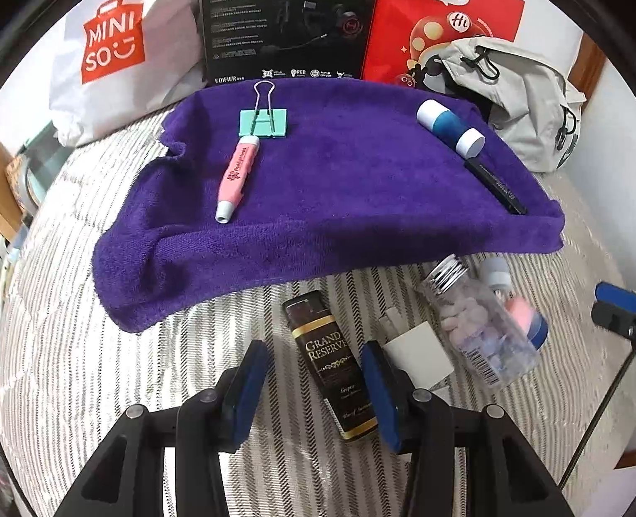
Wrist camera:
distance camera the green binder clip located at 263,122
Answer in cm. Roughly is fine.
Roughly 20 centimetres from the viewpoint.
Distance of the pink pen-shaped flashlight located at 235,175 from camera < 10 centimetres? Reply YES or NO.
NO
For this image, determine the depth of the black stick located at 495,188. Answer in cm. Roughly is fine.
Maybe 20 centimetres.
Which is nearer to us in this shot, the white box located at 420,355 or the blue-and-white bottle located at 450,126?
The white box is in front.
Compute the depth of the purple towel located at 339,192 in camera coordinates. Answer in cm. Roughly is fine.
18 centimetres.
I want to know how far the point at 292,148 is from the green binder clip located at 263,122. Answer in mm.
Looks like 39 millimetres.
